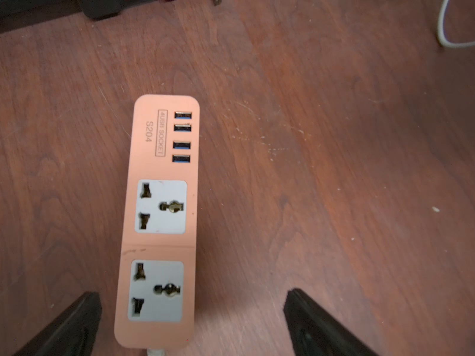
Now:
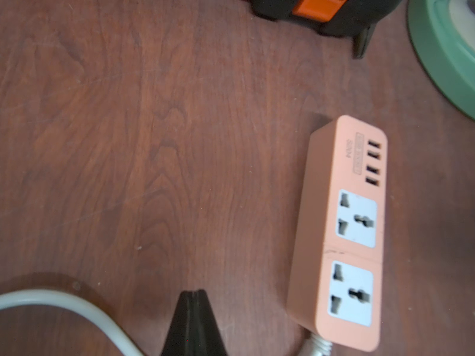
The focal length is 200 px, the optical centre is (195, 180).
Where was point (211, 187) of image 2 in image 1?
[103, 217]
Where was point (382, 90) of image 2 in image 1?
[258, 21]
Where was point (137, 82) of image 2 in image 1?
[2, 152]
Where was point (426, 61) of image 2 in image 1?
out of view
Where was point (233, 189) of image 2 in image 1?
hidden
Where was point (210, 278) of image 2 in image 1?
hidden
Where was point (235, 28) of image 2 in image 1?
[79, 45]
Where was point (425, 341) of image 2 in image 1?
[380, 265]
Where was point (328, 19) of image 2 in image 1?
out of view
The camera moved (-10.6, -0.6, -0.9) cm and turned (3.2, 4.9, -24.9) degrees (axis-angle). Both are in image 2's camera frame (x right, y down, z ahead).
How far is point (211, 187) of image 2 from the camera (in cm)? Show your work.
In image 1: (103, 217)
Lens distortion: small
Without the rotation = (103, 217) rotated by (-3.2, -4.9, 24.9) degrees = (71, 182)
Shift in x = 71 - 211 = -140 px
Pixels from centre = 71 - 195 = -124 px
Depth = (focal length · move right - pixels from centre · move ahead) / shift = (200 · (-10.6) - (-124) · (-0.9)) / (-140) = (-2120 - 111.6) / (-140) = -2231.6 / (-140) = 15.9 cm
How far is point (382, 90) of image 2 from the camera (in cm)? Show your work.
In image 1: (258, 21)
Lens distortion: small, but non-square pixels can throw off triangulation
Depth ≈ 21.6 cm
